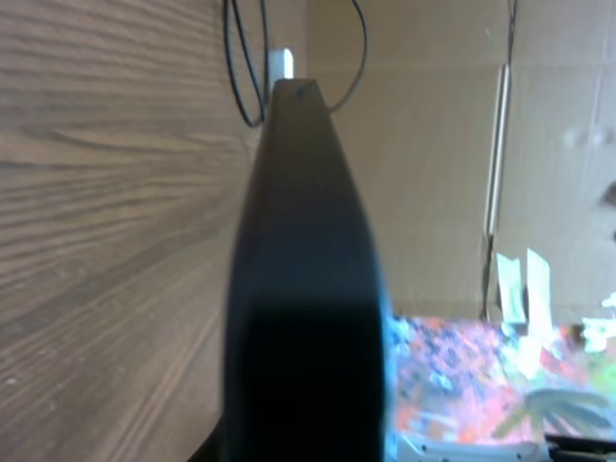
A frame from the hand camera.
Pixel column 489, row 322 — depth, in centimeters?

104.1

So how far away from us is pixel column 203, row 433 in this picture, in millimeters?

364

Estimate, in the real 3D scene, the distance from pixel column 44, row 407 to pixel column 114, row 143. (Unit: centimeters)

13.3

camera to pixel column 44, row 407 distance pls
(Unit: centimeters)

17.7

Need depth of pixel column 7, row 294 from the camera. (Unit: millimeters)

157

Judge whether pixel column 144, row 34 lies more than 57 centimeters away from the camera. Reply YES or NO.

NO

